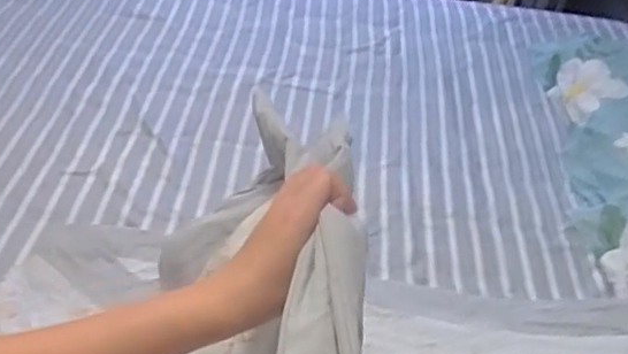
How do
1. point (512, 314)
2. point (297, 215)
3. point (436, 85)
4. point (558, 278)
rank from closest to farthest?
point (297, 215), point (512, 314), point (558, 278), point (436, 85)

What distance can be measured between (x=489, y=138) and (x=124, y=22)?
0.963m

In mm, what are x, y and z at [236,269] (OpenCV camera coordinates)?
(-52, 62, 449)

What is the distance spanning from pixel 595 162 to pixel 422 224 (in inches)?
17.38

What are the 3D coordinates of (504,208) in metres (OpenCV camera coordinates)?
(0.383, 0.064, 1.377)

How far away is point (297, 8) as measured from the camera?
186.4 cm

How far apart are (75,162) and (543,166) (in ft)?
3.284

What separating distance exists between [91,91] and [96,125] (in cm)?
12.7

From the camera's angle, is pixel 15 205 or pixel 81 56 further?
pixel 81 56

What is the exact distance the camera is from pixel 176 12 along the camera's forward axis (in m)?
1.743

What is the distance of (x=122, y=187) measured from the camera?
126.9 centimetres

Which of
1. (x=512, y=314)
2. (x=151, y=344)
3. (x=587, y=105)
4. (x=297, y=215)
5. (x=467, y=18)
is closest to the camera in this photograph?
(x=151, y=344)

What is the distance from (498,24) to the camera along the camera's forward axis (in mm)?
1934

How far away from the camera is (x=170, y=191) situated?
1286 millimetres

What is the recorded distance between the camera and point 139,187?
129.1cm

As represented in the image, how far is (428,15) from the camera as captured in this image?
1924mm

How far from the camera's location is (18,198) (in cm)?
118.9

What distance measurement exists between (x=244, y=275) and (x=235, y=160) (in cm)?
95.8

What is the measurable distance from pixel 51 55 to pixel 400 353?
3.689 ft

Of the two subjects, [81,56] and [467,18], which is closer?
[81,56]

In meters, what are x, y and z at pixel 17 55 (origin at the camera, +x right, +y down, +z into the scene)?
(-0.718, -0.294, 1.602)

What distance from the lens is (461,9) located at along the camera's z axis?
2.000m

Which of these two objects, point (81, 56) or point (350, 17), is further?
point (350, 17)
